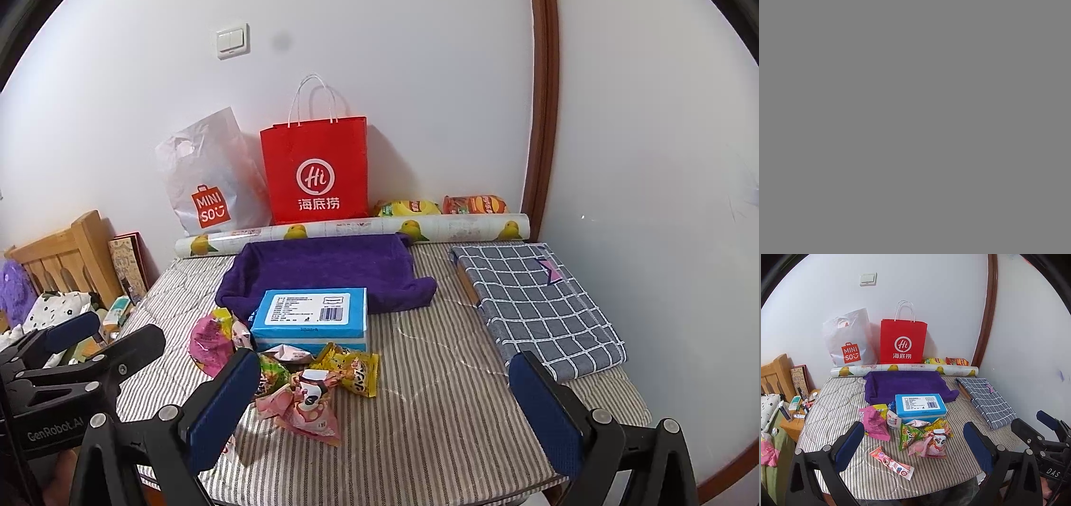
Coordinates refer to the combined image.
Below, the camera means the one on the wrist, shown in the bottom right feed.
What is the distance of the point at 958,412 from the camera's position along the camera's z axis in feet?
1.431

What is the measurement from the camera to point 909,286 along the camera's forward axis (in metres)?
0.469

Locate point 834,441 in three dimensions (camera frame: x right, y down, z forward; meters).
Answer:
(-0.231, 0.153, 0.264)

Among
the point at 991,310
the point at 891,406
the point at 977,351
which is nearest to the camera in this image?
the point at 891,406

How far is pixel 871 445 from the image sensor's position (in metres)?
0.285

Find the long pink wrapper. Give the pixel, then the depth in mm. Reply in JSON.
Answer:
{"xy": [890, 463], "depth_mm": 232}

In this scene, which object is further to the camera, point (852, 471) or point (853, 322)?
point (853, 322)

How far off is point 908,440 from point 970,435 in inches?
8.78

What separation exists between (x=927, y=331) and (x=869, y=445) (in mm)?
658

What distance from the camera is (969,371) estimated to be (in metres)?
0.682

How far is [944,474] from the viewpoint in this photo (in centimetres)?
24.1

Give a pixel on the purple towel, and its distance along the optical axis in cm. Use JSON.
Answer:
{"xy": [904, 384], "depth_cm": 54.8}

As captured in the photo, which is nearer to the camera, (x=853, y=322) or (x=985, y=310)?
(x=853, y=322)

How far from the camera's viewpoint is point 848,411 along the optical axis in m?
0.369

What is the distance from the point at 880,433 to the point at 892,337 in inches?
17.09

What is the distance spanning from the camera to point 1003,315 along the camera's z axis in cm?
50.3

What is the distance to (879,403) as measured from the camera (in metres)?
0.387

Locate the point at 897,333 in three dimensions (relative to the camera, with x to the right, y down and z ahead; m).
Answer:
(-0.078, -0.263, 0.521)

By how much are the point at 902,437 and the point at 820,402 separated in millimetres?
368
